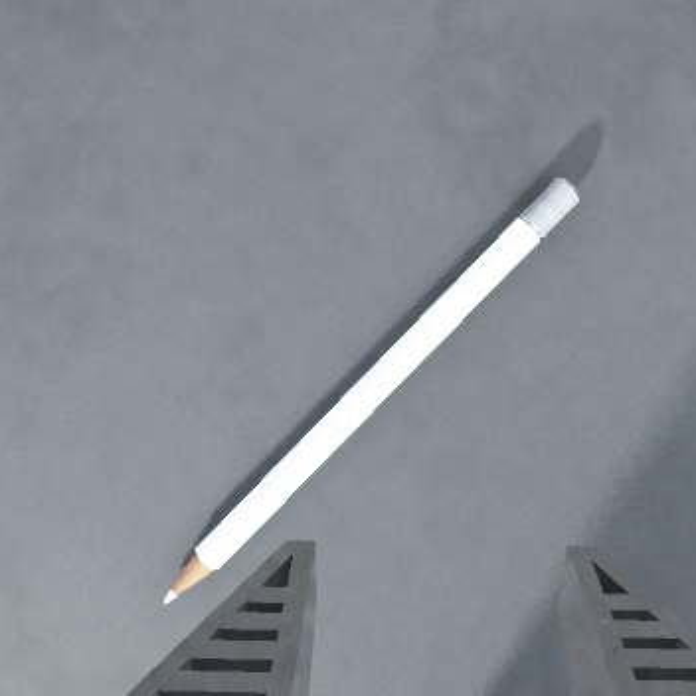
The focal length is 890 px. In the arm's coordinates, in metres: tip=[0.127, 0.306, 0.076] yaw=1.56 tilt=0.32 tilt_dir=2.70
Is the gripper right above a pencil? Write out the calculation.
Pencil: at (378, 382)
Spot straight below the gripper: (385, 447)
Error right in the picture ≈ -0.003 m
Error up in the picture ≈ 0.019 m
Picture right, in the arm's axes = (cos(yaw), sin(yaw)) = (cos(1.56), sin(1.56)) = (0.011, 1.000)
Picture up, in the arm's axes = (-sin(yaw), cos(yaw)) = (-1.000, 0.011)
Move = error right × picture right + error up × picture up = -0.003 × (0.011, 1.000) + 0.019 × (-1.000, 0.011) = (-0.019, -0.003) m
Target = tip + move = (0.127, 0.306) + (-0.019, -0.003) = (0.108, 0.303) m
Distance to move = √((-0.019)² + (-0.003)²) = 0.019 m
Lined up (within 0.02 m)? 0.019 < 0.02, so yes
